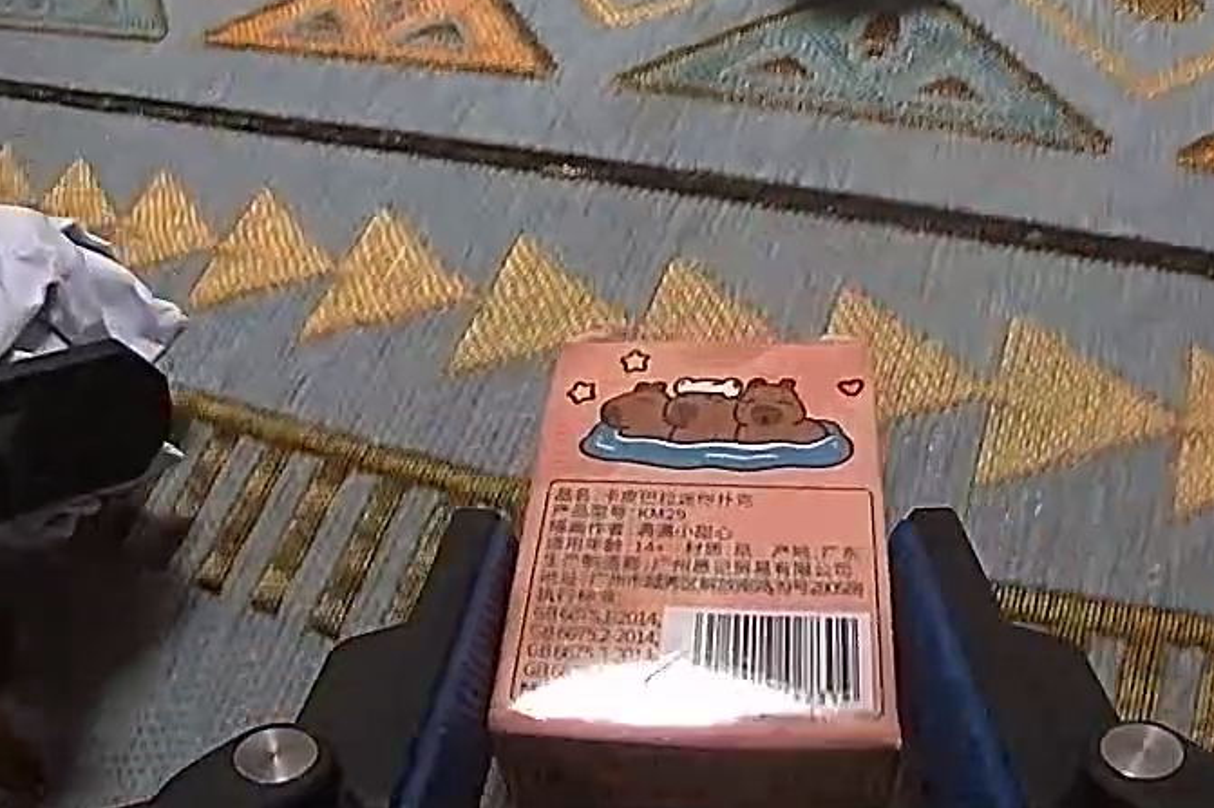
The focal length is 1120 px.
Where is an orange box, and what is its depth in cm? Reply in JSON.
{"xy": [695, 649], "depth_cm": 9.7}
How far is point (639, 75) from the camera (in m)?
0.199
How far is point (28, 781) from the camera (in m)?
0.127
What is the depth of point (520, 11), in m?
0.215
